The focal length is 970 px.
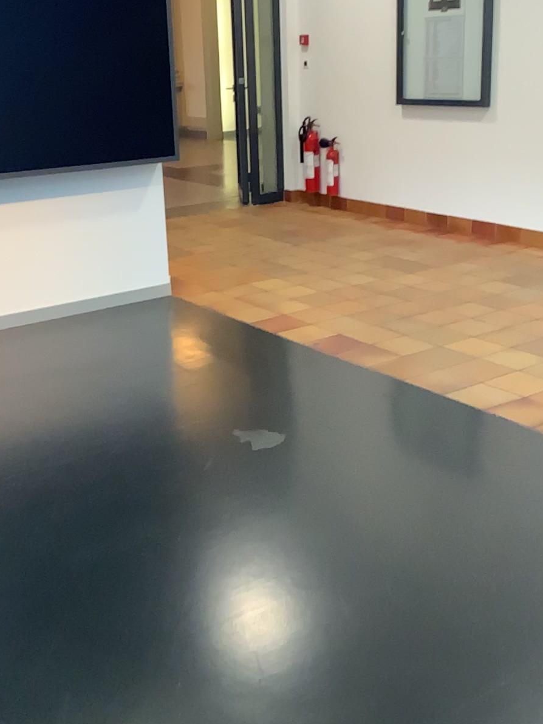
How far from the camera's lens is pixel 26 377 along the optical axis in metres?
4.51

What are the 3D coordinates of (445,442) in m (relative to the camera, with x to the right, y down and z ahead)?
(0.67, 0.31, 3.76)

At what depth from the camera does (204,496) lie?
3.38 m

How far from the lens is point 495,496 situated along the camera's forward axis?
3.32m

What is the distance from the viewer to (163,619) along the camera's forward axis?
8.81 feet

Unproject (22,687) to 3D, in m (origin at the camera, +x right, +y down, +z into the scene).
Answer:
(-0.61, 0.79, 2.42)

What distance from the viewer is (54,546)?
10.1ft

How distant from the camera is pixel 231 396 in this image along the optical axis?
4.26 m

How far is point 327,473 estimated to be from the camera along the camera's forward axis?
3522 millimetres

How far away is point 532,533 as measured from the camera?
3.07 meters

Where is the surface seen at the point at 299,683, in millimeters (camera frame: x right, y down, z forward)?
(69, 779, 2412)

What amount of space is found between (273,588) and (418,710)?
25.1 inches

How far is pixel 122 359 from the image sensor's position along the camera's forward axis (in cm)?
470
